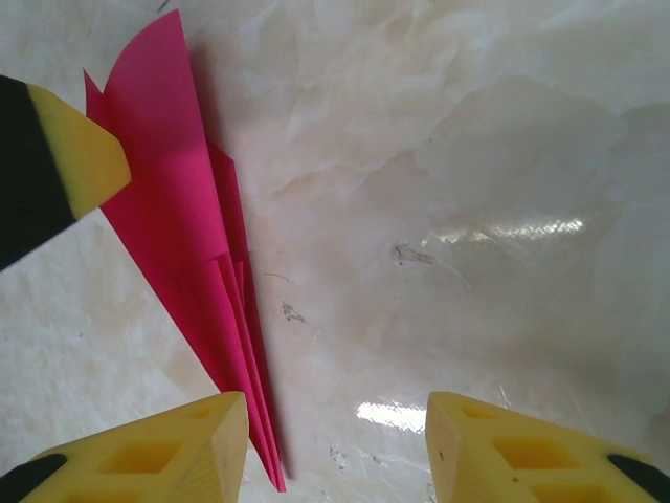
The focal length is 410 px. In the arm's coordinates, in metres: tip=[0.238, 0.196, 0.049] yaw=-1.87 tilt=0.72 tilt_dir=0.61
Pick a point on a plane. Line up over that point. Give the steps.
Plane: pixel (178, 241)
Where the gripper would land: (413, 365)
Error right in the picture: about -0.099 m
Error up in the picture: about 0.040 m
Picture right, in the arm's axes = (cos(yaw), sin(yaw)) = (cos(-1.87), sin(-1.87)) = (-0.295, -0.956)
Picture up, in the arm's axes = (-sin(yaw), cos(yaw)) = (0.956, -0.295)
Move = error right * picture right + error up * picture up = -0.099 * (-0.295, -0.956) + 0.040 * (0.956, -0.295) = (0.067, 0.083) m
Target = tip + move = (0.238, 0.196) + (0.067, 0.083) = (0.305, 0.279) m
Length of the move = sqrt(0.067^2 + 0.083^2) = 0.107 m
Lined up before the move (within 0.02 m)? 0.107 >= 0.02, so no
